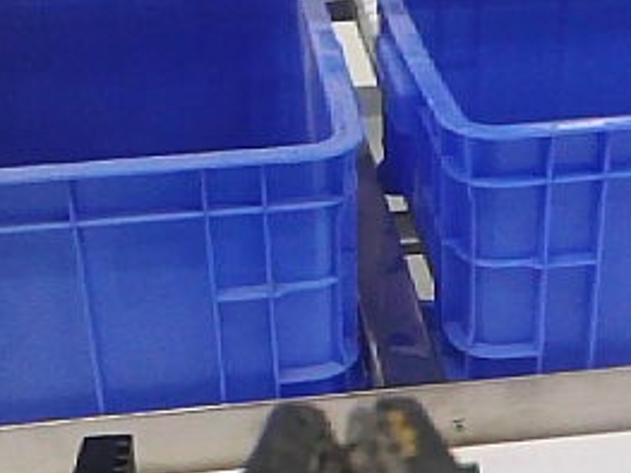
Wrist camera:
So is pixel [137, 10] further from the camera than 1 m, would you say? no
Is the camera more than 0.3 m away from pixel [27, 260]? yes
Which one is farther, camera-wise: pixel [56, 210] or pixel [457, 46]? Pixel [457, 46] is more distant.
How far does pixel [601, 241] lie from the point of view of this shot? 0.608 m or so.
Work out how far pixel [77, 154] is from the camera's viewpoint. Somewhere near 0.888 m.
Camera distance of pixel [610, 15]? Estimated at 0.873 m.
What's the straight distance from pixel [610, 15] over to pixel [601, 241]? Around 0.322 m.
